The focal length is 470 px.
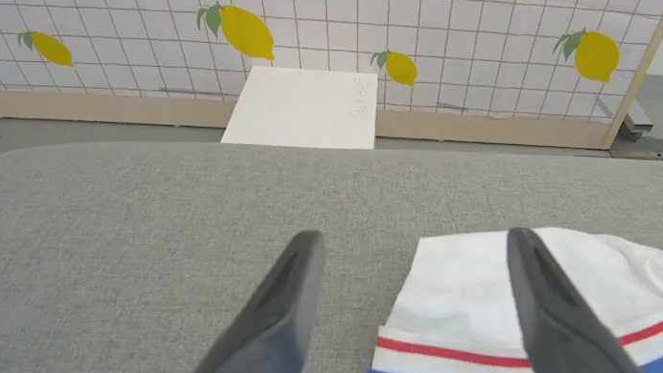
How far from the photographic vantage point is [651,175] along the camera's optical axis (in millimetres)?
325

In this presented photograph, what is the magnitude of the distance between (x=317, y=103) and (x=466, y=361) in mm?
616

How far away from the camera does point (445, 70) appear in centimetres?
81.0

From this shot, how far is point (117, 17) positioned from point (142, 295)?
69.9 cm

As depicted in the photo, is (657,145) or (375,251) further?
(657,145)

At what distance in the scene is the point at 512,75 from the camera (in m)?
0.80

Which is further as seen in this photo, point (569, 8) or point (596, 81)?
point (596, 81)

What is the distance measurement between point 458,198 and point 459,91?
0.58 meters

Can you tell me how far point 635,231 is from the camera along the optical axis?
0.27 m

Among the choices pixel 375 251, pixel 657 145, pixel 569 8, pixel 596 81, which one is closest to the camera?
pixel 375 251

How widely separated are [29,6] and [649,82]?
4.027 feet

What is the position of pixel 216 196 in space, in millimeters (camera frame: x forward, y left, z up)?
(315, 73, -6)

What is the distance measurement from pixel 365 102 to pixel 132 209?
20.30 inches

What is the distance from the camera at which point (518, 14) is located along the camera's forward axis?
28.60 inches

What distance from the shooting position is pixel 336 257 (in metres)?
0.27

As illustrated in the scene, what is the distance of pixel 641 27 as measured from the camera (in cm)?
71.2

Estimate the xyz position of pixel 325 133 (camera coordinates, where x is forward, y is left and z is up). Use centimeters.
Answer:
(71.3, 0.8, 8.1)

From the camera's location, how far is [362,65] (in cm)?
82.5

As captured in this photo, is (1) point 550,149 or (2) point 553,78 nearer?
(2) point 553,78

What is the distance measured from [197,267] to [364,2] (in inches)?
23.59

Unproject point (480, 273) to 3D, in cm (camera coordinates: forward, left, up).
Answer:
(22.6, -7.6, -4.4)

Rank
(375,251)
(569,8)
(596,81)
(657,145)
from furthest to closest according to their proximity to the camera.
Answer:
(657,145)
(596,81)
(569,8)
(375,251)

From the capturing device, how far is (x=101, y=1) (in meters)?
0.80
